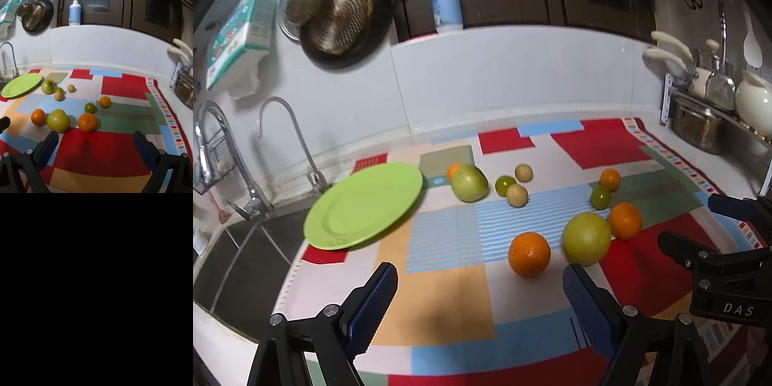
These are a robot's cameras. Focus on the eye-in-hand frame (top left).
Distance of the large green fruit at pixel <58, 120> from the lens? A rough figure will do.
0.17m
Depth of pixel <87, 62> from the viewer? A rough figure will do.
0.47m
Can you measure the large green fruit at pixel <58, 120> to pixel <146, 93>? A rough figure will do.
0.34m
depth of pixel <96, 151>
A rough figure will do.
0.16m
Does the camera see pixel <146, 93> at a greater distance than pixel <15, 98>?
yes
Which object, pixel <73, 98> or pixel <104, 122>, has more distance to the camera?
pixel <73, 98>
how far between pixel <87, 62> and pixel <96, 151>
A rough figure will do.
0.42m
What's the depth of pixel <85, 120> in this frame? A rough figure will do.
0.19m
